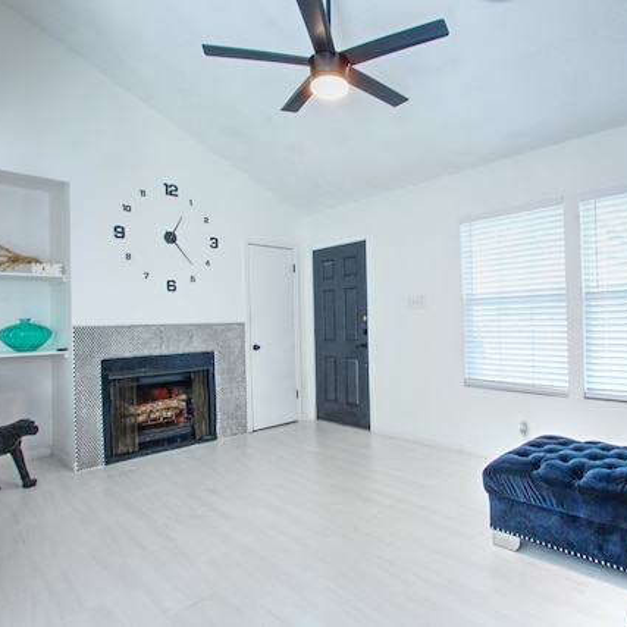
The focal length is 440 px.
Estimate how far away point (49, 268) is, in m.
3.683
